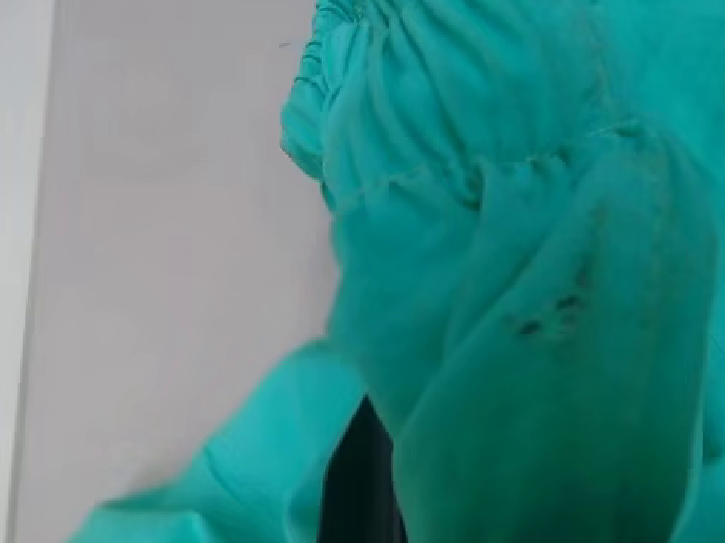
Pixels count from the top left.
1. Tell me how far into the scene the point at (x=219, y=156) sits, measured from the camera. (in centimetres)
Around 25.3 centimetres.
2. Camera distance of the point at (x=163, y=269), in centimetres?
I'd say 23.3 centimetres.
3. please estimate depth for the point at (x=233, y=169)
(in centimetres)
Estimated at 24.8 centimetres.
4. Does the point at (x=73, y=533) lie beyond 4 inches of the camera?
Yes.
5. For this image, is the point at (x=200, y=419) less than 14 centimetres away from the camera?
No.
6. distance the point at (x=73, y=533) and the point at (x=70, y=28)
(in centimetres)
25.7 centimetres or so.
